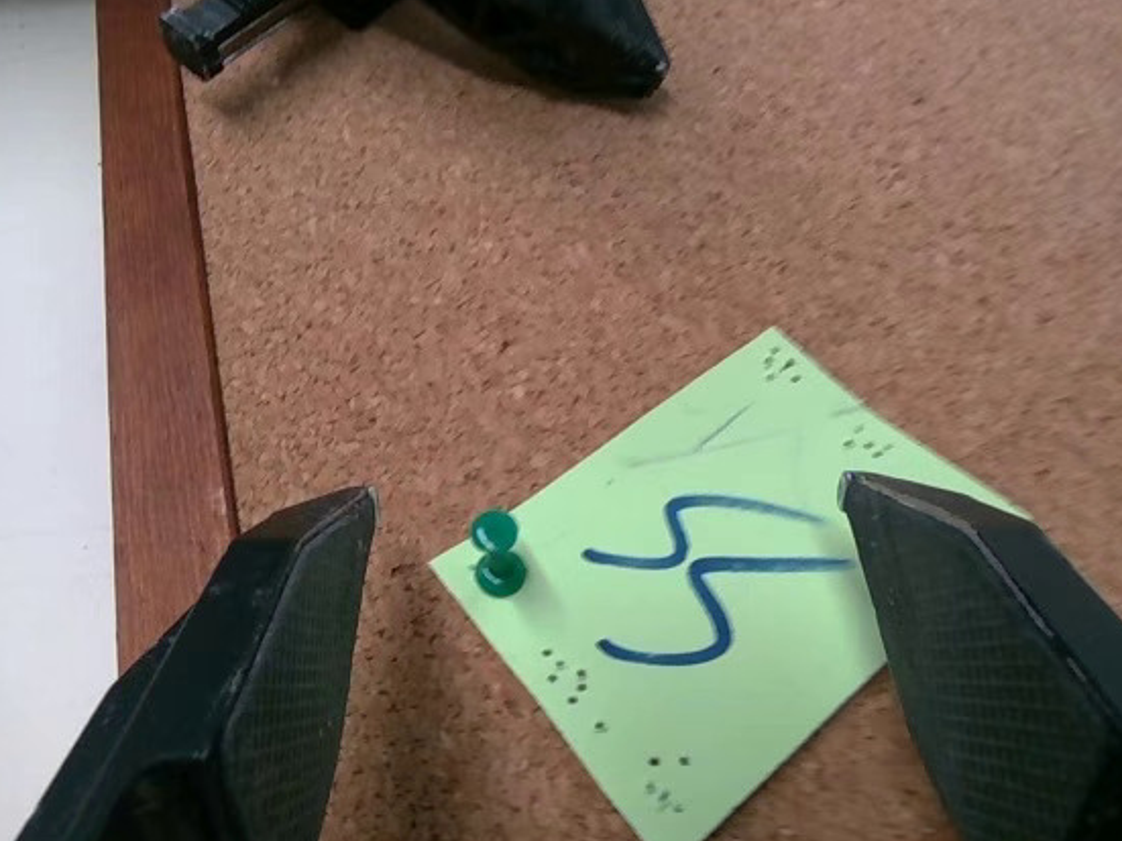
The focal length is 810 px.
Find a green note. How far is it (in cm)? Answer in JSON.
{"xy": [742, 577], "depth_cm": 12.0}
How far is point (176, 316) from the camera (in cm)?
14.4
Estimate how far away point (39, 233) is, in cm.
16.6
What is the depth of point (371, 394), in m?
0.137
